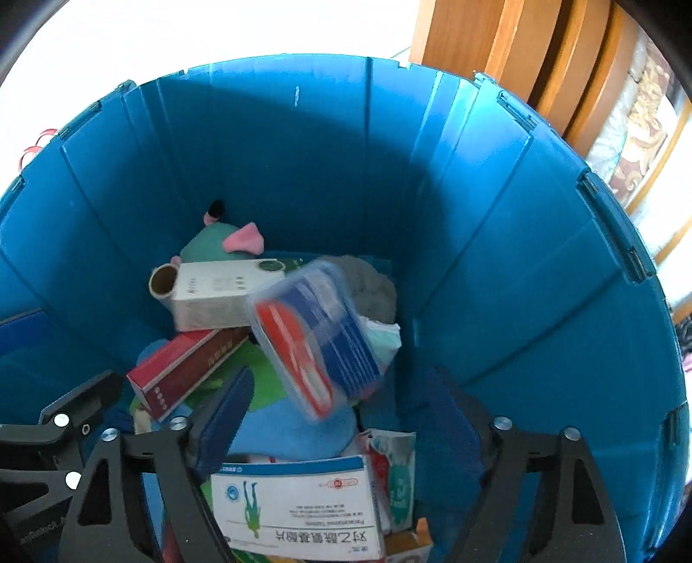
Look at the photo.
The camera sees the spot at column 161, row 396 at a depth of 0.165 m.
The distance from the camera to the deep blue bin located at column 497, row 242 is 0.158 m.
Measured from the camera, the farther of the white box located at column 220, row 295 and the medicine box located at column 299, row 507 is the white box.
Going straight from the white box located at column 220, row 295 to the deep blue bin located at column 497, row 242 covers 0.211 m.
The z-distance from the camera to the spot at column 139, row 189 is 0.223 m.
